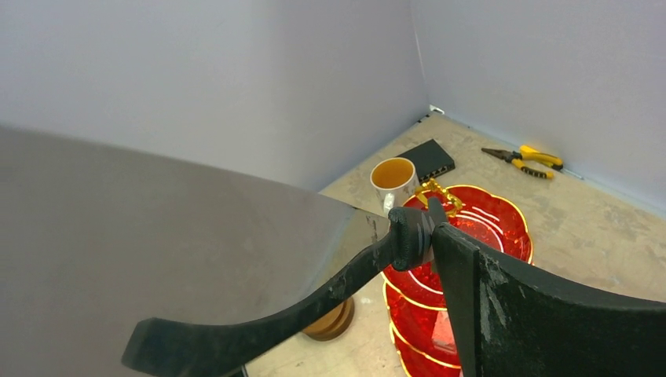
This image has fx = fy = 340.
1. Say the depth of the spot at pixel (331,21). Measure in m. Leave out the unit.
0.731
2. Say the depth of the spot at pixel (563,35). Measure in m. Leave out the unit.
0.550
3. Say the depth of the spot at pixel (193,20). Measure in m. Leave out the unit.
0.607
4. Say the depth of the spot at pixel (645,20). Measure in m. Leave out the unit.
0.449
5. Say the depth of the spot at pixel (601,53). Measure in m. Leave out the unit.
0.516
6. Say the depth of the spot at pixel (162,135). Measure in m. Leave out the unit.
0.664
